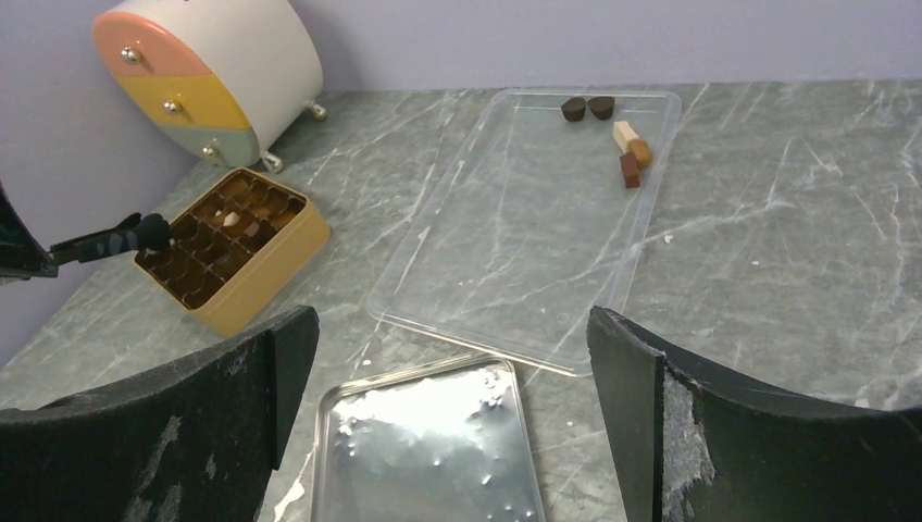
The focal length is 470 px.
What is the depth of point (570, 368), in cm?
40.1
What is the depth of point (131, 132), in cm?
71.9
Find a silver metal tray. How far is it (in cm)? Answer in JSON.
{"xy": [424, 451], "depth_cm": 39.0}
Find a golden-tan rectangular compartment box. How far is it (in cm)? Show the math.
Position in the image: (251, 231)
Edge pixels: (179, 302), (290, 188)
Size in the image = √((290 - 179)² + (302 - 188)²) = 159 px
Actual size ≈ 17.9 cm
Distance from the camera = focal length × actual size / size in the image = 470 × 17.9 / 159 = 52.9 cm
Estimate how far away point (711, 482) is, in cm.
7.3
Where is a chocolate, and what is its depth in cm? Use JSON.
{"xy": [574, 106], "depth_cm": 59.2}
